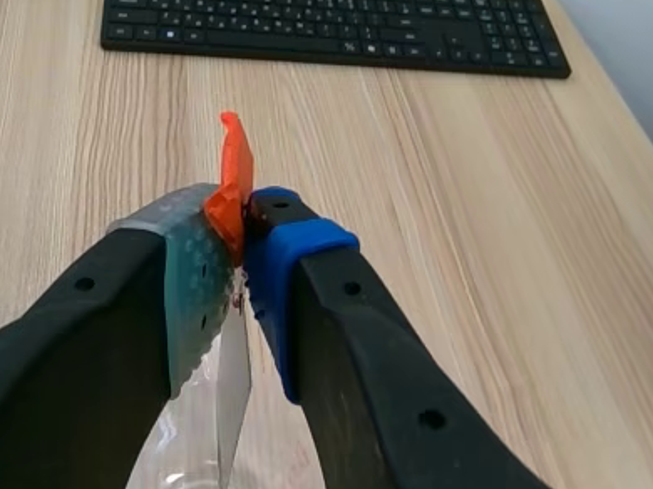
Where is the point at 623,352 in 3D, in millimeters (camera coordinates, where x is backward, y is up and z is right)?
(-435, -69, 192)

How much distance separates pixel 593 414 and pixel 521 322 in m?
0.068

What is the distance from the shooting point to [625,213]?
511 mm

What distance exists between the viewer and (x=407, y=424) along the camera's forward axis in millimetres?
67

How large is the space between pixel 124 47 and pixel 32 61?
0.232 feet

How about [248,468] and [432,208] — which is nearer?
[248,468]

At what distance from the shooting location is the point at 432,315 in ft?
1.391

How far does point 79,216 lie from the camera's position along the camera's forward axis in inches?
16.35

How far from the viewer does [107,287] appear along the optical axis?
8.7cm

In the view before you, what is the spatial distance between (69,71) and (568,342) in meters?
0.408

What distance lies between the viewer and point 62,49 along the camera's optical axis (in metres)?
0.500

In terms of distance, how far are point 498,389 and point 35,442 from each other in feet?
1.190

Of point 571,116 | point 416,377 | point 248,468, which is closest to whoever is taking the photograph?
point 416,377

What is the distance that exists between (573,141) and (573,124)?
0.069 ft

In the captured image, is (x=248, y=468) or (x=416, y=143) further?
(x=416, y=143)

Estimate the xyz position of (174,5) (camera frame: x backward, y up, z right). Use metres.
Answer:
(-0.534, 0.201, -0.128)

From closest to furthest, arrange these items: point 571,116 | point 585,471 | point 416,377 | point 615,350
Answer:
point 416,377 < point 585,471 < point 615,350 < point 571,116

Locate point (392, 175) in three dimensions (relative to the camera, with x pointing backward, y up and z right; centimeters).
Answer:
(-48.9, 5.2, 4.9)

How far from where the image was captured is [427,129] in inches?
20.67

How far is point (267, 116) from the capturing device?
499 millimetres

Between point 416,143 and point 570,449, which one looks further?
point 416,143

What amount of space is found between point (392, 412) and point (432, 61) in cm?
53.3

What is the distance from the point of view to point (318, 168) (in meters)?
0.478
